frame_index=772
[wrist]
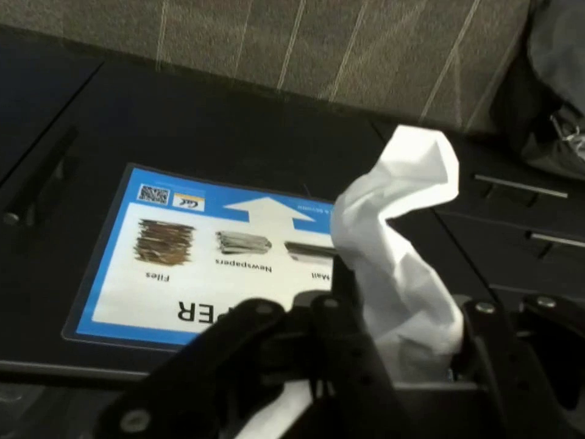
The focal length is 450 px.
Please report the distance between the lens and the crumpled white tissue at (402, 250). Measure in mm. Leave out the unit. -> 138
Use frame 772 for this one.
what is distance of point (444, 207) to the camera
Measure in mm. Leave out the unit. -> 583
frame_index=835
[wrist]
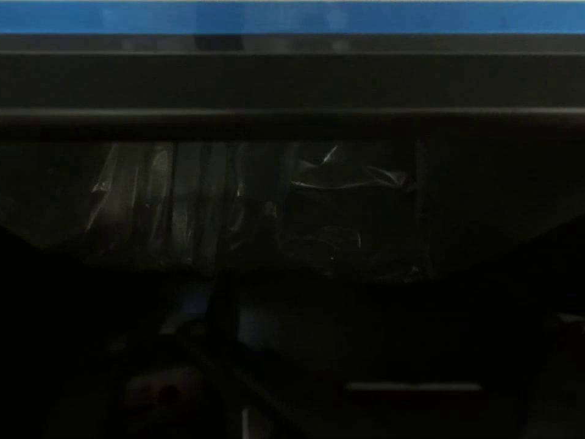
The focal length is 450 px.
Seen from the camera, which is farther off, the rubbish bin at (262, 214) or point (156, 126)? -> rubbish bin at (262, 214)
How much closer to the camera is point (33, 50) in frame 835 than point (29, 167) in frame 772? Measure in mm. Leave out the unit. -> 269
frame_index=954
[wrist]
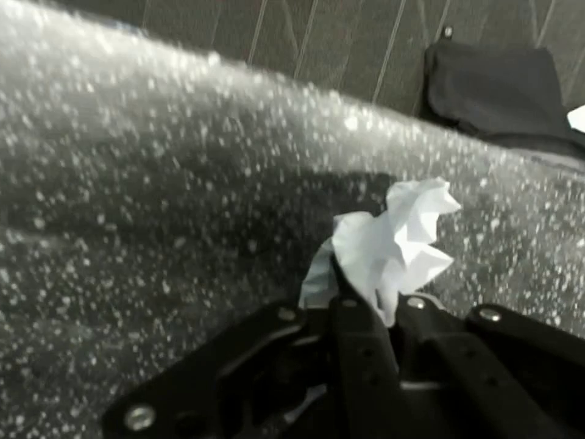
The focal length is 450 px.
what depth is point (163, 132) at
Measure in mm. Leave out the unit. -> 155
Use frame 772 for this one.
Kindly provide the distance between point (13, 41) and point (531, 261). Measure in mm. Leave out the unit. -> 762
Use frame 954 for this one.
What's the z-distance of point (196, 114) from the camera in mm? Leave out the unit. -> 156
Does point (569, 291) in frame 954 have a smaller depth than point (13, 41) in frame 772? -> Yes
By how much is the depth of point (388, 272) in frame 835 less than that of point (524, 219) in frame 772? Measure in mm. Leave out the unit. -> 123
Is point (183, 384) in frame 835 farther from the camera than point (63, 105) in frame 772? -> No
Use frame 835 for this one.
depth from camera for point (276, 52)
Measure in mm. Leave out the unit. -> 127
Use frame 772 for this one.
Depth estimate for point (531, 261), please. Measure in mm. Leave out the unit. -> 525
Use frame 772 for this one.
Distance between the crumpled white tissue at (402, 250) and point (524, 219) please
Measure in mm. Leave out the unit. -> 565
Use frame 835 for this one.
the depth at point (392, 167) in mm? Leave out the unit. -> 520
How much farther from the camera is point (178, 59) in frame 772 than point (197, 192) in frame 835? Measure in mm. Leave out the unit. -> 322
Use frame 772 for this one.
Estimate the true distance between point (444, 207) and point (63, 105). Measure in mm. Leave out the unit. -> 483
